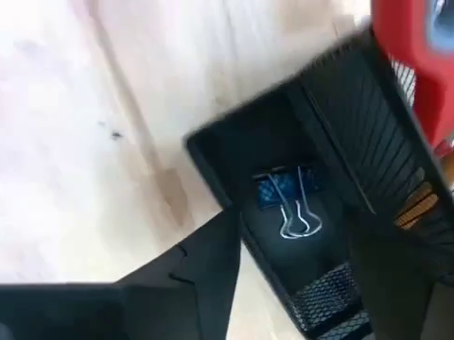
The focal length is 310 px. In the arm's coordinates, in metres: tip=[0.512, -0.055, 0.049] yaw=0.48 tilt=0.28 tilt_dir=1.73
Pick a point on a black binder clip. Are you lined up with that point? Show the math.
Black binder clip: pixel (294, 204)
Where the gripper would land: (279, 194)
Error right in the image ≈ 0.008 m
Error up in the image ≈ -0.006 m
Image right, in the arm's axes = (cos(yaw), sin(yaw)) = (cos(0.48), sin(0.48)) = (0.887, 0.462)
Image up, in the arm's axes = (-sin(yaw), cos(yaw)) = (-0.462, 0.887)
Move = error right × image right + error up × image up = 0.008 × (0.887, 0.462) + (-0.006) × (-0.462, 0.887) = (0.010, -0.002) m
Goal = tip + move = (0.512, -0.055) + (0.010, -0.002) = (0.522, -0.057) m
Distance to move = √(0.010² + (-0.002)²) = 0.010 m
Lined up (within 0.02 m)? 0.010 < 0.02, so yes
